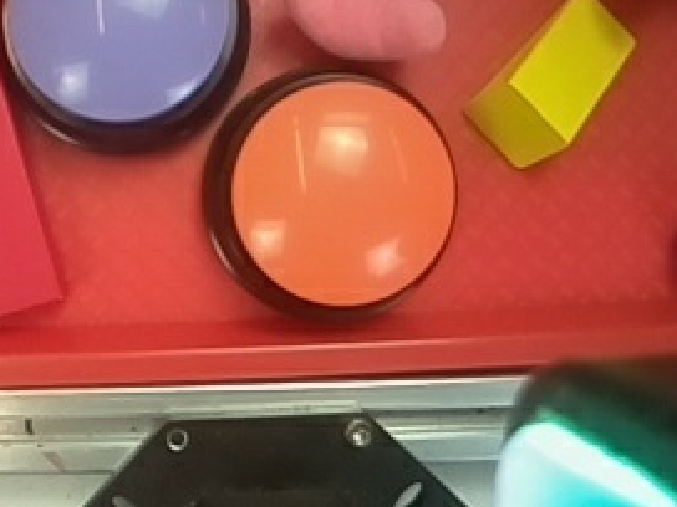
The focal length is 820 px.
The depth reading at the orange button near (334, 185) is 26 cm.
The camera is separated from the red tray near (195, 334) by 29 cm.
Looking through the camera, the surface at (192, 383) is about 29 cm away.
